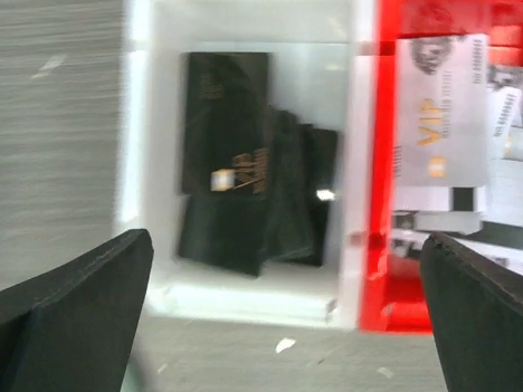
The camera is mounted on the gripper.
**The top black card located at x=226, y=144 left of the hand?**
Yes

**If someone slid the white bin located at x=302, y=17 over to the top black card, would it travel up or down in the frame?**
down

